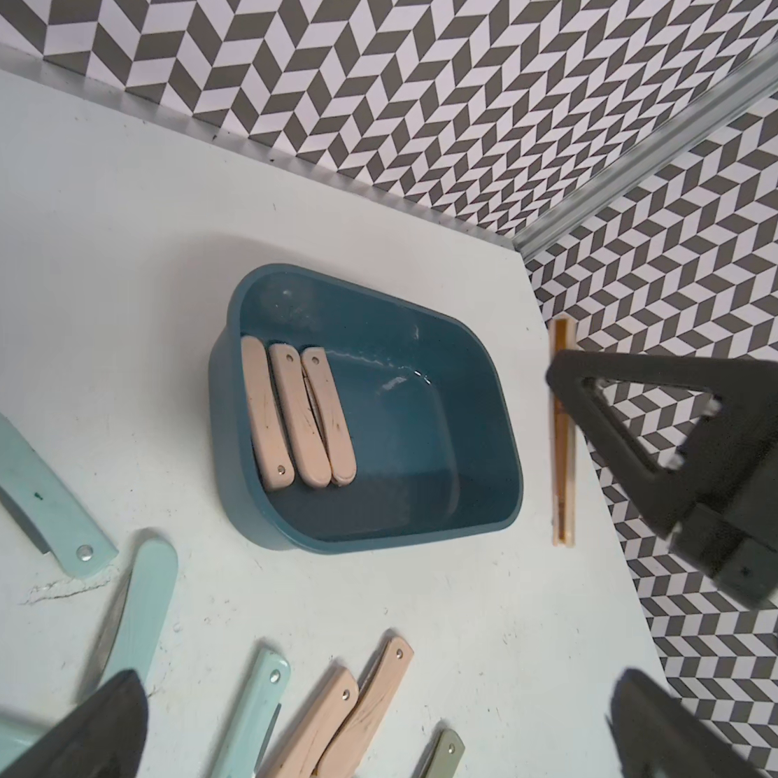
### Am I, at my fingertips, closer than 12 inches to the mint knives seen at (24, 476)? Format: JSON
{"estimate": true}

